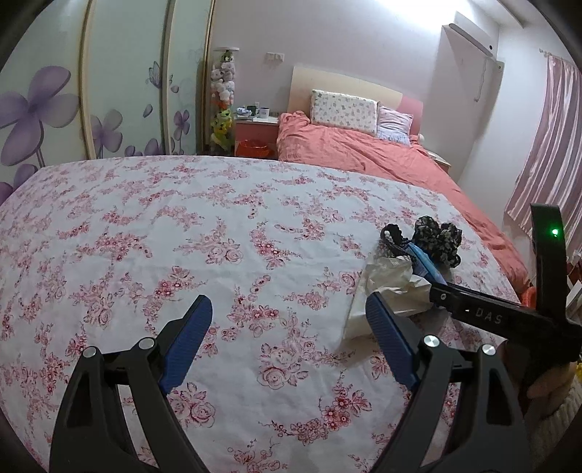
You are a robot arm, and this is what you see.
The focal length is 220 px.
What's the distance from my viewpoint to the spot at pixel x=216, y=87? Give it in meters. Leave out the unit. 1.71
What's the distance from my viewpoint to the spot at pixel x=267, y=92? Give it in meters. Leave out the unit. 1.93
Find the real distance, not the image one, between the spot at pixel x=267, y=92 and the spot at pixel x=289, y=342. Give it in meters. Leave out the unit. 2.36
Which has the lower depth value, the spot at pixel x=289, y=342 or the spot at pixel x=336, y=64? spot at pixel x=289, y=342
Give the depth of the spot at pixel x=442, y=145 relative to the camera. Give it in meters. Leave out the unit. 2.24
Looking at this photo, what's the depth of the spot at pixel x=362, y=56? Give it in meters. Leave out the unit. 1.65
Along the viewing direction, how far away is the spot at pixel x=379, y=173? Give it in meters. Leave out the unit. 1.20
